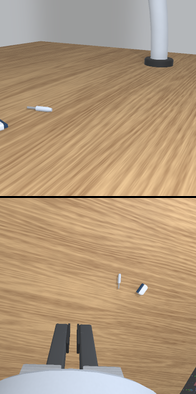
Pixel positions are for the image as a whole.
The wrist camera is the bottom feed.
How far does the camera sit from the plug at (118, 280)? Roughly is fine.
around 0.40 m
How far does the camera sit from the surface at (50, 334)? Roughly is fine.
around 0.37 m
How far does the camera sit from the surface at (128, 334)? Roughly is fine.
around 0.47 m
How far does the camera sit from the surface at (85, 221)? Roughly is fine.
around 0.35 m
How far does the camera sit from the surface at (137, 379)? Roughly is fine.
around 0.53 m
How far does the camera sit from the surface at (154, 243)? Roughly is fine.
around 0.42 m
